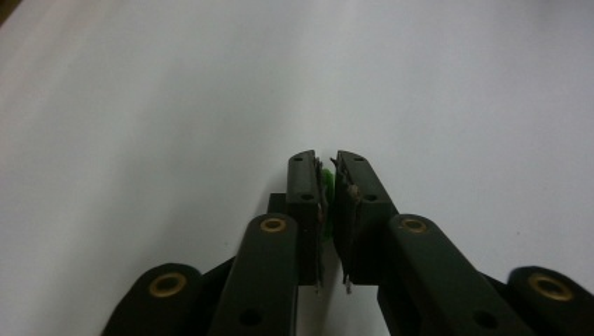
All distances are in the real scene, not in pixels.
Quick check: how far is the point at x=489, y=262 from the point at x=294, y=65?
approx. 10.7 centimeters
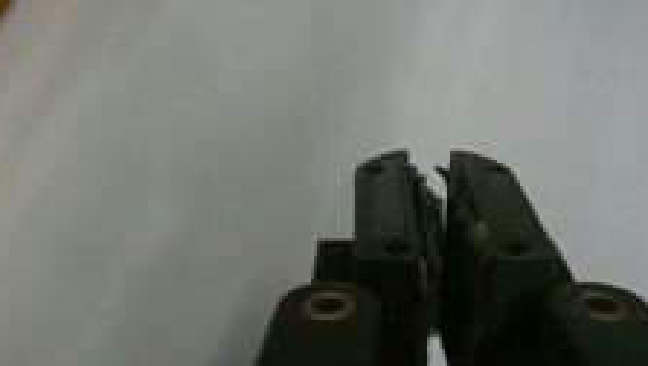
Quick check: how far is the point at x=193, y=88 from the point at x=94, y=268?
approx. 6.1 centimeters
